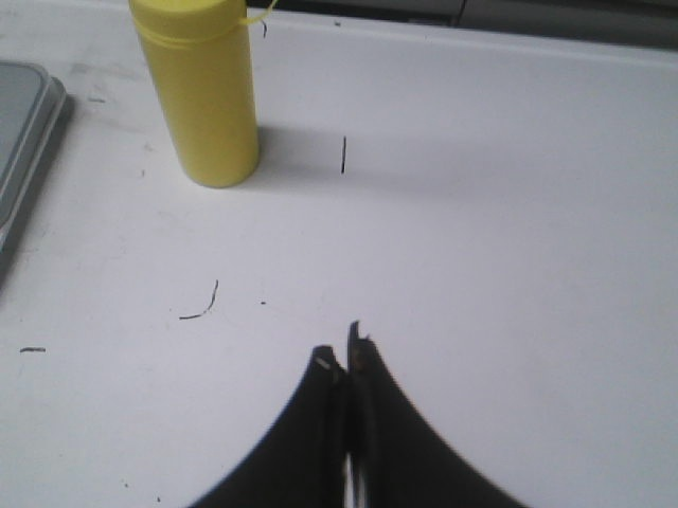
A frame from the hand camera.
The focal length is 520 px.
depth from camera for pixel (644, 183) 0.437 meters
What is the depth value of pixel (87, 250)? 0.370 meters
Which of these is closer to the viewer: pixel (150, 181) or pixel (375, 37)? Pixel (150, 181)
